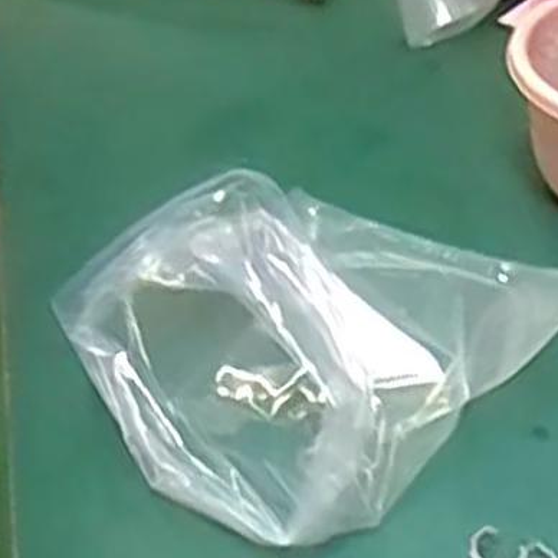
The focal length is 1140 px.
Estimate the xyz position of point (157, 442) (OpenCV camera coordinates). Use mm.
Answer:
(-53, 71, 496)

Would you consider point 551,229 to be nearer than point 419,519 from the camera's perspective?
No

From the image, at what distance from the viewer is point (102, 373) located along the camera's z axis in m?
0.520

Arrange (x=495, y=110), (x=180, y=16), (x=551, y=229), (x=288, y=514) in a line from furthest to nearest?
(x=180, y=16), (x=495, y=110), (x=551, y=229), (x=288, y=514)

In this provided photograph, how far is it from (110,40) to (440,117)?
24.1 centimetres

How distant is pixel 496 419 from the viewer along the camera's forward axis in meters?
0.529

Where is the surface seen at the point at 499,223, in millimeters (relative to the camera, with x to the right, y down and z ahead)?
(121, -31, 636)

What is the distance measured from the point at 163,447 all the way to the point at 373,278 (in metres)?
0.146

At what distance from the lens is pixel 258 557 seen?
1.585 ft

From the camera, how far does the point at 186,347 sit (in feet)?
1.839

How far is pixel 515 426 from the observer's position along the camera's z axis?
0.528 meters

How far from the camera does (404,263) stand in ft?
1.897

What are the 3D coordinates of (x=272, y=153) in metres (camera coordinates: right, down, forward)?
(-0.004, -0.077, 0.693)

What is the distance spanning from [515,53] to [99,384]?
282 millimetres

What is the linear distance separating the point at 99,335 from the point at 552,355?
0.214 metres

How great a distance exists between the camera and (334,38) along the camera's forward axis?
0.784m

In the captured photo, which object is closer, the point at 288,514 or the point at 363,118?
the point at 288,514

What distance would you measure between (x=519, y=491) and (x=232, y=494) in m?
0.128

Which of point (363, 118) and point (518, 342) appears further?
point (363, 118)

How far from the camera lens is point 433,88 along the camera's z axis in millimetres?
738

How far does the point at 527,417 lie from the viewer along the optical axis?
531 mm

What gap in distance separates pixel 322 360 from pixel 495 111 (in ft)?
0.956

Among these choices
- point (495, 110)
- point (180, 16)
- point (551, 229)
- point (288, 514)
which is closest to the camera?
point (288, 514)
